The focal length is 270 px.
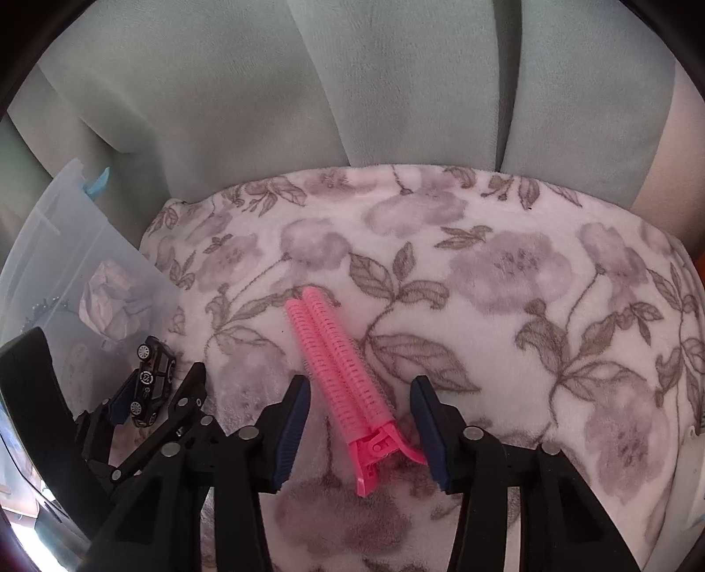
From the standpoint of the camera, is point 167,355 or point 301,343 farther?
point 167,355

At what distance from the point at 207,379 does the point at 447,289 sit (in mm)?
165

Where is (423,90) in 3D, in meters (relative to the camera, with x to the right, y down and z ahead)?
(0.038, -0.123, 0.112)

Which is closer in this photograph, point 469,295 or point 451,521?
point 451,521

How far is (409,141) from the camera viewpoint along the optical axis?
0.156m

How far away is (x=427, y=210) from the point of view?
0.171m

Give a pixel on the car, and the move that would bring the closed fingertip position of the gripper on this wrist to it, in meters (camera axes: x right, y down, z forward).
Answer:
(149, 383), offset (-0.158, 0.019, 0.027)

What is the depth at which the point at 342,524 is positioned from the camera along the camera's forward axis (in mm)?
101

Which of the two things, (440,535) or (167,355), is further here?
(167,355)

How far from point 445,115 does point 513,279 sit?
106 mm

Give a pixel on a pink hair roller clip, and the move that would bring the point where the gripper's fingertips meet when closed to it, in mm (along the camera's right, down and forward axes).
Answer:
[343, 374], offset (-7, -7, -6)

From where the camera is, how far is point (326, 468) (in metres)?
0.117

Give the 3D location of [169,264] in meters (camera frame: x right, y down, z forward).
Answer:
(-0.213, -0.052, 0.251)

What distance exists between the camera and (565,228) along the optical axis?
0.134m

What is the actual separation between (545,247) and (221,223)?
0.286 m

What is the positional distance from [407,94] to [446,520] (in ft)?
0.724

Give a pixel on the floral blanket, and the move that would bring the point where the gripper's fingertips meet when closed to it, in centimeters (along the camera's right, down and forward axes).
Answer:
(506, 272), offset (8.3, -5.8, 0.6)

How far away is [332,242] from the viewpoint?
18.2 centimetres

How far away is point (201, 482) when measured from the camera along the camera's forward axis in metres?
0.062

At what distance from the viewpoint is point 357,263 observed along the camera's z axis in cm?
16.8
